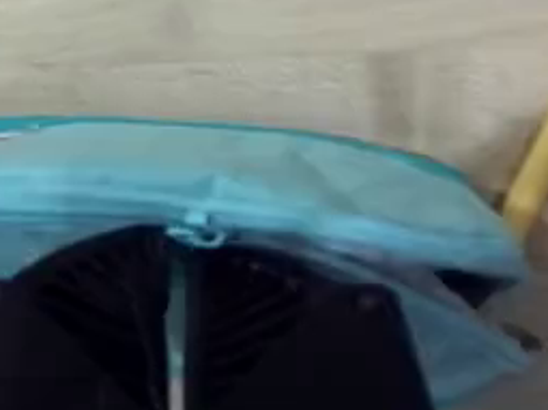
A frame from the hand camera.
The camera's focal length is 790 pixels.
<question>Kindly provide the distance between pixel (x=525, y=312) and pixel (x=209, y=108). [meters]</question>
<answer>Approx. 0.127m.</answer>
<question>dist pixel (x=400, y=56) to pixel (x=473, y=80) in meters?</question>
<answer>Approx. 0.025m.</answer>
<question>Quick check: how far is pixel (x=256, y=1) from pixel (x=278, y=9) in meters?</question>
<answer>Approx. 0.009m.</answer>
